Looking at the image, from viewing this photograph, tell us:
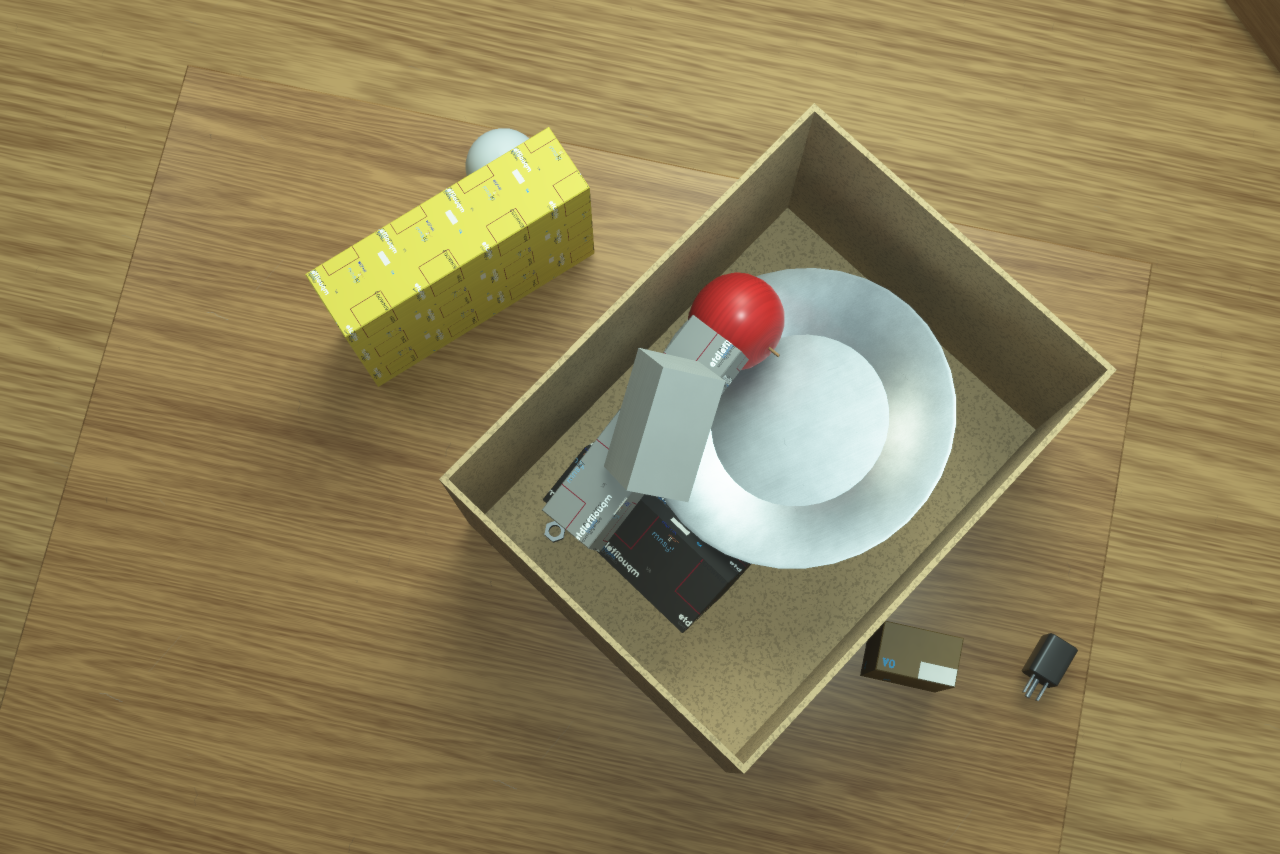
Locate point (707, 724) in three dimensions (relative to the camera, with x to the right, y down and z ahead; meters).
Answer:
(0.056, 0.247, 1.348)

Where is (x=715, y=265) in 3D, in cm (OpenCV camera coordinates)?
(6.4, -13.7, 137.3)

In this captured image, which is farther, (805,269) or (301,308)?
(301,308)

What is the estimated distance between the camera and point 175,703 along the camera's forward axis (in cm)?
135.2

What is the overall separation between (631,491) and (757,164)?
26.6 cm

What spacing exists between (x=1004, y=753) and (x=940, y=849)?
9.5cm

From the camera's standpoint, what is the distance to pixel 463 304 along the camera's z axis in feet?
4.406

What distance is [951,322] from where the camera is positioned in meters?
1.353

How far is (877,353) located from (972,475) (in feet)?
0.556

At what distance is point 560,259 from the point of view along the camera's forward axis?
4.560ft

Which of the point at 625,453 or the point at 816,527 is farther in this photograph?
the point at 816,527

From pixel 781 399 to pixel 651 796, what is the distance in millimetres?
344

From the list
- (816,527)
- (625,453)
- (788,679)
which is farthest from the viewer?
(788,679)

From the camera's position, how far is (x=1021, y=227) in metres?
2.323

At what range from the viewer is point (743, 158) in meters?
2.343

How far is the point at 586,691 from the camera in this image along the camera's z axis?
1.356 metres

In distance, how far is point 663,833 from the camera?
133.2 centimetres
